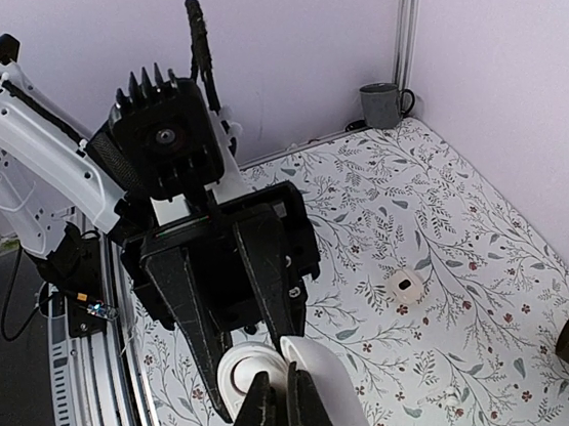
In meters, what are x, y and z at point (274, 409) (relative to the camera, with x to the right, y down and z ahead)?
(-0.002, 0.050, 0.079)

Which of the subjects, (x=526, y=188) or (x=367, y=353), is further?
(x=526, y=188)

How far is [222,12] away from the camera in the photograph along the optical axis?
0.529m

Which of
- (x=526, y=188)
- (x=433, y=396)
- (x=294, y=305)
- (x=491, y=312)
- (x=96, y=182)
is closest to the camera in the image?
(x=294, y=305)

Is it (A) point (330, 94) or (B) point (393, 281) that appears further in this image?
(A) point (330, 94)

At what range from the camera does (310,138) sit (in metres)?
0.820

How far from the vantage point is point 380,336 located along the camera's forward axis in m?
0.458

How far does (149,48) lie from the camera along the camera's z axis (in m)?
0.522

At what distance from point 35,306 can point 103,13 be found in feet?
1.694

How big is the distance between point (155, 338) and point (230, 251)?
0.388m

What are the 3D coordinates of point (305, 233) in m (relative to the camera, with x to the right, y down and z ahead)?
(0.011, 0.011, 0.184)

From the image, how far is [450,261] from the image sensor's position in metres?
0.525

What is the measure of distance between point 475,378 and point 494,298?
0.448ft

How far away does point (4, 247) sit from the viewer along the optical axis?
0.598 metres

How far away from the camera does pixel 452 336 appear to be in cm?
44.4

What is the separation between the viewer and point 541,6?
1.200 ft

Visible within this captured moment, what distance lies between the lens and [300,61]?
663mm

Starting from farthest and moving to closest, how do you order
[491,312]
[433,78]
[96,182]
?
[433,78] → [491,312] → [96,182]

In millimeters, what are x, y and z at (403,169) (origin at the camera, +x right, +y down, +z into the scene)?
(239, -87, 671)

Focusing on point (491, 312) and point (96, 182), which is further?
point (491, 312)

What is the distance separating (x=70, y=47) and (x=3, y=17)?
0.132 m

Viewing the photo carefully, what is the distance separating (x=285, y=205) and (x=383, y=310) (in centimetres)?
36.5

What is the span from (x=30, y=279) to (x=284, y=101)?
2.099ft
